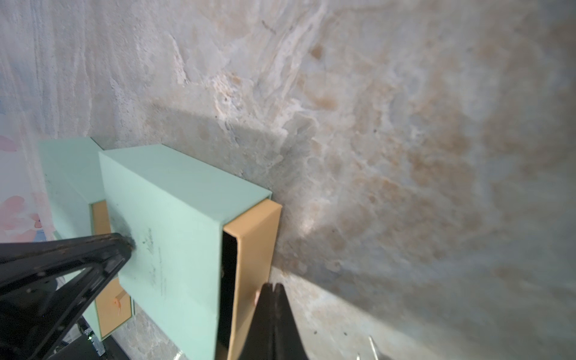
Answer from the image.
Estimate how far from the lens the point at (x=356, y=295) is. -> 9.0 centimeters
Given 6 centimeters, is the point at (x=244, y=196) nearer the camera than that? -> no
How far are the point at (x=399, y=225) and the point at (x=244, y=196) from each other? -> 6.4 centimeters
